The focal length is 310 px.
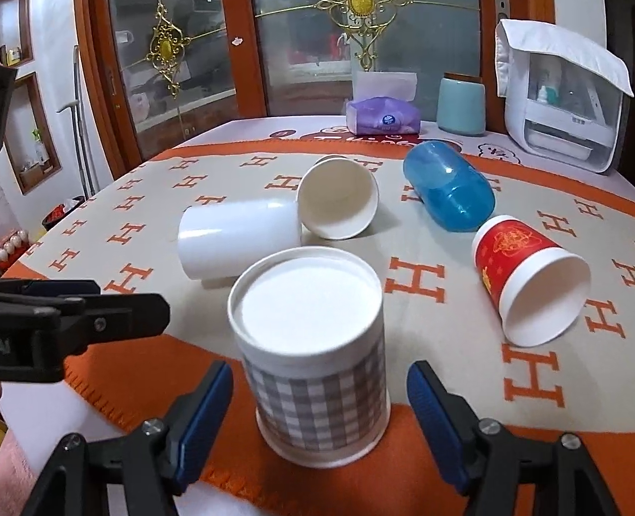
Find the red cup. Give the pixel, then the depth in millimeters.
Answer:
[527, 275], 139 millimeters

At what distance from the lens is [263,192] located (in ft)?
1.228

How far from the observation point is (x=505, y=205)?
31.3cm

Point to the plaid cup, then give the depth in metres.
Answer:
(314, 360), 0.086 metres

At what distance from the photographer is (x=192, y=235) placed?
0.699ft

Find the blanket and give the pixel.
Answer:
(594, 445)

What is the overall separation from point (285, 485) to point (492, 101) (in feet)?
2.671

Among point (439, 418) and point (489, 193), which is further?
point (489, 193)

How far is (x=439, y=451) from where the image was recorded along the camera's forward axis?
0.077 metres

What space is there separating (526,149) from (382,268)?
0.512 m

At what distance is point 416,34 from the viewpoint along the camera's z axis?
589 millimetres

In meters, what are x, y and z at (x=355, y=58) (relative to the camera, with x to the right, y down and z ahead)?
(0.098, -0.530, 0.683)

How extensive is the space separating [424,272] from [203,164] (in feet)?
1.456

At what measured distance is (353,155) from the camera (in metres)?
0.462

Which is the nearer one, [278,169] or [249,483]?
[249,483]

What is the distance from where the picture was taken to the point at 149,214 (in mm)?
374

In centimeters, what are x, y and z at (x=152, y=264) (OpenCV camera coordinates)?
(-16.5, 0.4, 27.6)

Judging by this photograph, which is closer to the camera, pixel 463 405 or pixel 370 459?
pixel 463 405

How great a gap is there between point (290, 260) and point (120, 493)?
16.5 centimetres

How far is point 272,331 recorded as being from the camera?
0.309 ft
